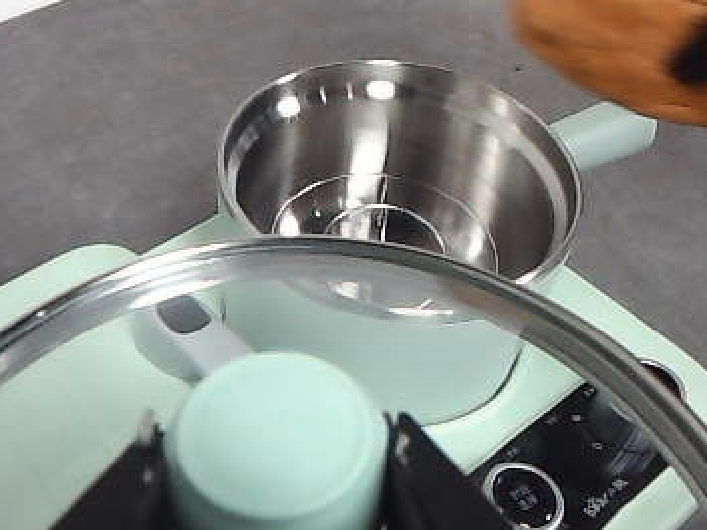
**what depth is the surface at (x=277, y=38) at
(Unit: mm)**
694 millimeters

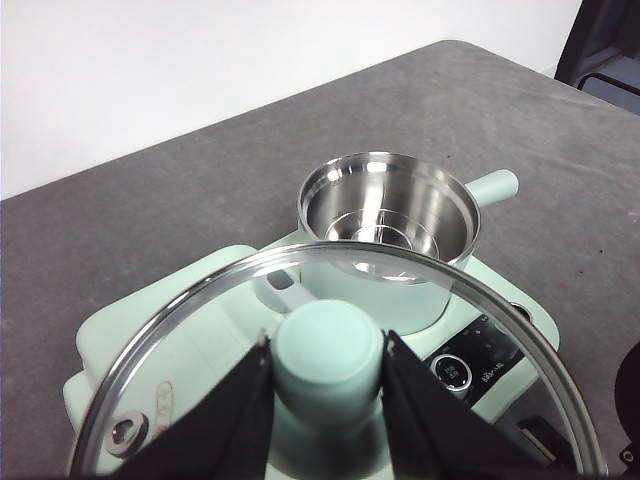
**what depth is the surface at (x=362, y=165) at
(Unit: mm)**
441 millimeters

